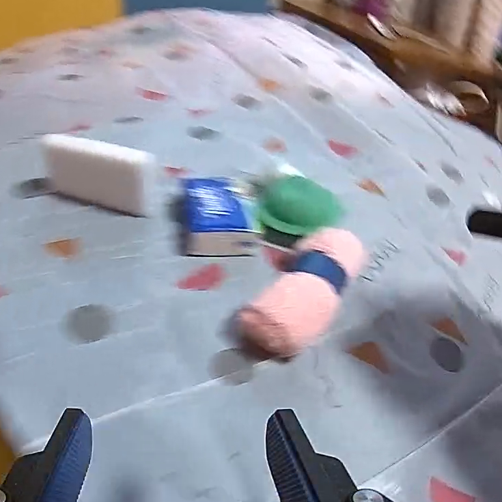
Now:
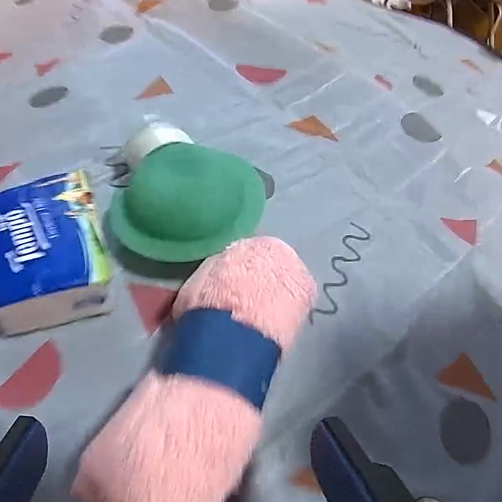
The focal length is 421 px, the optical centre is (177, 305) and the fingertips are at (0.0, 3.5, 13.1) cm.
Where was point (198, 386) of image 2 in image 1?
[312, 276]
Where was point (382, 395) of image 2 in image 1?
[397, 323]
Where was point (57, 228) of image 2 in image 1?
[230, 203]
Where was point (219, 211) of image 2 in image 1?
[319, 213]
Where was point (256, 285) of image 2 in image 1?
[338, 246]
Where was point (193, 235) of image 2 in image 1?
[302, 223]
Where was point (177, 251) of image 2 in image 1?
[293, 228]
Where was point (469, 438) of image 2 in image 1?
[450, 359]
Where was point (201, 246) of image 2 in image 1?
[306, 229]
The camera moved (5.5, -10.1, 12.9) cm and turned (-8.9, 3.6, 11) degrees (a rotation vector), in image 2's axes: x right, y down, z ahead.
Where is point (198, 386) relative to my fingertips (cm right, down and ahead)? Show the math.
In image 1: (312, 276)
Lens distortion: small
With the camera's turn undone = (312, 276) rotated by (8.9, -3.6, -11) degrees = (272, 187)
Shift in y = 187 − 386 = -199 px
Pixels from centre = 187 − 305 = -118 px
Depth = (focal length × move down − pixels from centre × move ahead) / shift = (421 × (-10.1) − (-118) × 12.9) / (-199) = (-4252.1 − (-1522.2)) / (-199) = -2729.9 / (-199) = 13.7 cm
Right of the camera = (x − centre x) × depth / focal length = (198 − 177) × 13.7 / 421 = 0.7 cm
Down from the camera = (y − centre y) × depth / focal length = (386 − 305) × 13.7 / 421 = 2.6 cm
From the fingertips = (right, down, depth) − fingertips = (0.7, 2.6, 13.7) − (0.0, 3.5, 13.1) = (0.7, -0.9, 0.6) cm
Would the fingertips close on that exact spot? maybe
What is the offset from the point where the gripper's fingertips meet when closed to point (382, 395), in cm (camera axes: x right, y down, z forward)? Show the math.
In image 1: (397, 323)
Lens distortion: too large to triangulate
Estimated depth ≈ 16.5 cm
Right of the camera ≈ 8.9 cm
Down from the camera ≈ 3.9 cm
From the fingertips = (right, down, depth) − fingertips = (8.9, 3.9, 16.5) − (0.0, 3.5, 13.1) = (8.9, 0.4, 3.4) cm
Would the fingertips close on that exact spot? no
